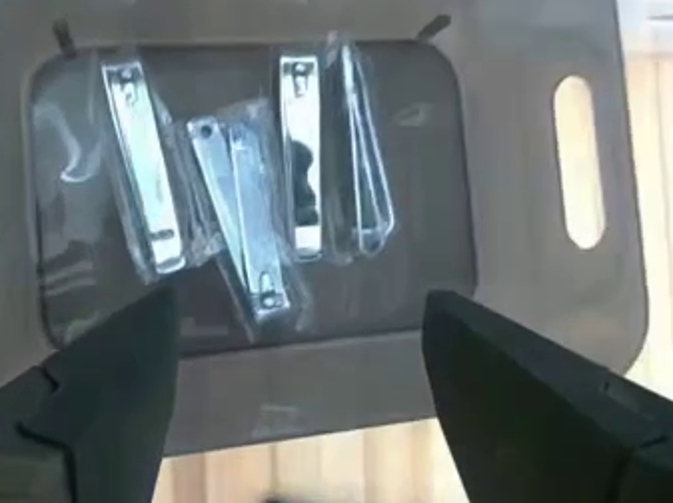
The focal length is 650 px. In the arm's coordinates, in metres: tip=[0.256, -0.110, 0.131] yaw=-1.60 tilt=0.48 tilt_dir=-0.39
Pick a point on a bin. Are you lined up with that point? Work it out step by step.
Bin: pixel (280, 188)
Going straight down, the gripper lands at: (214, 280)
Error right in the picture ≈ 0.026 m
Error up in the picture ≈ 0.036 m
Picture right, in the arm's axes = (cos(yaw), sin(yaw)) = (cos(-1.60), sin(-1.60)) = (-0.029, -1.000)
Picture up, in the arm's axes = (-sin(yaw), cos(yaw)) = (1.000, -0.029)
Move = error right · picture right + error up · picture up = 0.026 · (-0.029, -1.000) + 0.036 · (1.000, -0.029) = (0.035, -0.027) m
New position = tip + move = (0.256, -0.110) + (0.035, -0.027) = (0.291, -0.137) m
Distance to move = √(0.035² + (-0.027)²) = 0.044 m
Lined up (within 0.02 m)? 0.044 ≥ 0.02, so no
